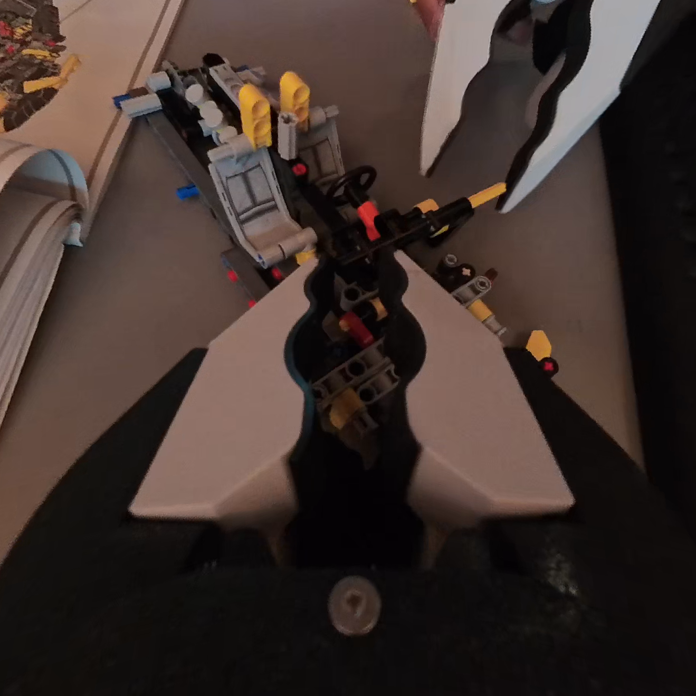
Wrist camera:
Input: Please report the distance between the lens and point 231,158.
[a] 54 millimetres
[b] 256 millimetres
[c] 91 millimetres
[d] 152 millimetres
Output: [d]
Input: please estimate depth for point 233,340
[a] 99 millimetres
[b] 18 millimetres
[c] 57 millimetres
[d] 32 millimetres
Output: [a]
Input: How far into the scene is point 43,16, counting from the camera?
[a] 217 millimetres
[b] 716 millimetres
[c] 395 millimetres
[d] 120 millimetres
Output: [a]
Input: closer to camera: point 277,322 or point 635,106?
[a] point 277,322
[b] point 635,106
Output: [a]
